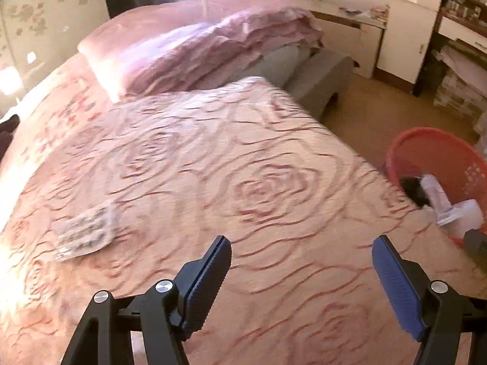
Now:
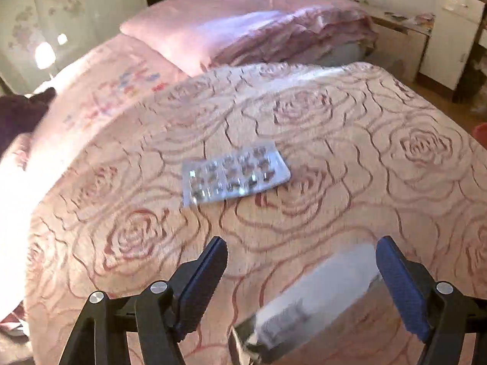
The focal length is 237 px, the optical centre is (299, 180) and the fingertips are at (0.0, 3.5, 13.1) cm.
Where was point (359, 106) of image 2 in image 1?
[204, 144]
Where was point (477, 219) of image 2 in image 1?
[324, 297]
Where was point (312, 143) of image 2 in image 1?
[142, 199]
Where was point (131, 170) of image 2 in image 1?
[35, 225]
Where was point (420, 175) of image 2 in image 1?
[244, 234]
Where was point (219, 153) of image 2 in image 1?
[80, 211]
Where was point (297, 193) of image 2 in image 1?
[115, 256]
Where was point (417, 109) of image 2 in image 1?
[285, 133]
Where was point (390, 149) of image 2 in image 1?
[219, 200]
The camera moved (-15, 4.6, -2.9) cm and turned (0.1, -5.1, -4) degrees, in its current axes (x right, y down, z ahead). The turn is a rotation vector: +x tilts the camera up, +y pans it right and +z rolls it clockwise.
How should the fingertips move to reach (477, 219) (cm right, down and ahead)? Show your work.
In image 1: (324, 297)
Lens distortion: too large to triangulate
Depth ~ 18.3 cm
Right of the camera ~ 17.5 cm
Down from the camera ~ 3.9 cm
Offset = (right, down, depth) - fingertips = (17.5, 3.9, 18.3) - (0.0, 3.5, 13.1) = (17.5, 0.4, 5.2) cm
Would closing now pinch that exact spot? no
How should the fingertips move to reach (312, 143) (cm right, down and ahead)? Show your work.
In image 1: (142, 199)
Lens distortion: too large to triangulate
Depth ~ 23.6 cm
Right of the camera = (x - centre x) * depth / focal length = (312 - 299) * 23.6 / 237 = 1.3 cm
Down from the camera = (y - centre y) * depth / focal length = (143 - 180) * 23.6 / 237 = -3.7 cm
Offset = (right, down, depth) - fingertips = (1.3, -3.7, 23.6) - (0.0, 3.5, 13.1) = (1.3, -7.2, 10.5) cm
Would closing now pinch that exact spot? no
